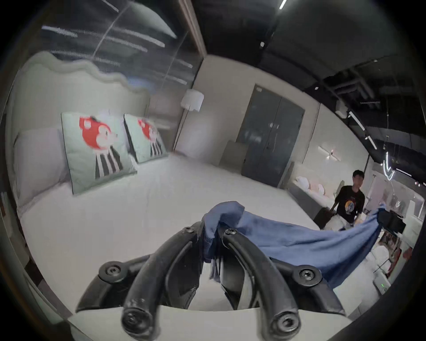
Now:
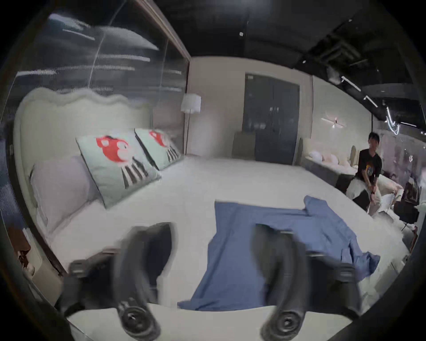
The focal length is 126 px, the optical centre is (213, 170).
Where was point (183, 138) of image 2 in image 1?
[176, 133]
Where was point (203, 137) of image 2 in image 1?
[196, 137]
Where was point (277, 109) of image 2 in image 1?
[276, 127]
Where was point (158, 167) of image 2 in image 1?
[137, 160]
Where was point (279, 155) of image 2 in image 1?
[266, 173]
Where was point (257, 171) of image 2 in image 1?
[238, 188]
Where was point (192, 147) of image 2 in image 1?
[182, 144]
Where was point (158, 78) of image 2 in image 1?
[166, 66]
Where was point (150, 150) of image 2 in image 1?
[134, 141]
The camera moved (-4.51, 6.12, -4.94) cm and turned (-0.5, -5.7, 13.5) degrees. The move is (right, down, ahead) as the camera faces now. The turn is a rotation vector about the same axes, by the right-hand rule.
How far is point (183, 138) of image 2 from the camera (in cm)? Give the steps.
Same point in image 1: (176, 133)
Lens distortion: small
Without the rotation = (176, 133) rotated by (0.5, 5.7, -13.5) degrees = (182, 141)
Disparity in y = 141 - 138 = 3 px, too small to triangulate
Estimated depth ~ 286.8 cm
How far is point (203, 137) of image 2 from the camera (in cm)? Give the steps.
Same point in image 1: (196, 137)
Lens distortion: small
Without the rotation = (196, 137) rotated by (0.5, 5.7, -13.5) degrees = (201, 140)
Disparity in y = 140 - 137 = 3 px, too small to triangulate
Estimated depth ~ 293.2 cm
